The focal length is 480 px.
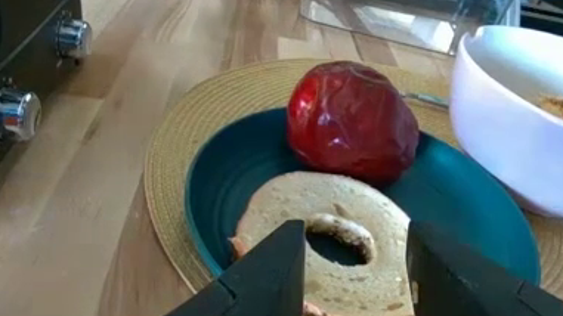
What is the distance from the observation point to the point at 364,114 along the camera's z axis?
290mm

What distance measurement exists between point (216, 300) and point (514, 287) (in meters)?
0.045

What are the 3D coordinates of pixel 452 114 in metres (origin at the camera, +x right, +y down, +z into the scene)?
(0.127, -0.032, 0.344)

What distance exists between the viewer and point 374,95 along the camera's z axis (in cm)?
29.6

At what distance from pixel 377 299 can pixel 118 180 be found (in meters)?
0.172

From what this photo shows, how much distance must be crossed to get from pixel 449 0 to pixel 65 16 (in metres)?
0.467

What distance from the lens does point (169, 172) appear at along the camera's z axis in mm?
310

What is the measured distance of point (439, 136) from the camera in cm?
39.8

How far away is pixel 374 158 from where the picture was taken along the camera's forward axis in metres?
0.290

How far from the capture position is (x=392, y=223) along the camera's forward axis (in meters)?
0.264

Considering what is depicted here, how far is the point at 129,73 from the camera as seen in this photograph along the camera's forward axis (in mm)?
408

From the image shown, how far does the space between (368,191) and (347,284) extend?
0.072 meters

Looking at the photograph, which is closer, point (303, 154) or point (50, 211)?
point (50, 211)

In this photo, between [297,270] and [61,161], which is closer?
[297,270]

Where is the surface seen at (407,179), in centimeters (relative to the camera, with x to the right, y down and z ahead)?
(8.8, 1.5, 32.8)

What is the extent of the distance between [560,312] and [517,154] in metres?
0.254

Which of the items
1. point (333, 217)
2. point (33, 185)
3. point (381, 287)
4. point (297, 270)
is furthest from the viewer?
point (33, 185)

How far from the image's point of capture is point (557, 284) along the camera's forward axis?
281 mm

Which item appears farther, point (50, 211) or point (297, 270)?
point (50, 211)

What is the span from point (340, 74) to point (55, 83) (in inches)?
7.94

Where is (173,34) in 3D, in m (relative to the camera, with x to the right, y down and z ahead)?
(-0.105, -0.122, 0.482)

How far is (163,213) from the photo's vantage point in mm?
280

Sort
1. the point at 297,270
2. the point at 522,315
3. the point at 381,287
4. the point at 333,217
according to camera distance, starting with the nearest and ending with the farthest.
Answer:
the point at 522,315, the point at 297,270, the point at 381,287, the point at 333,217
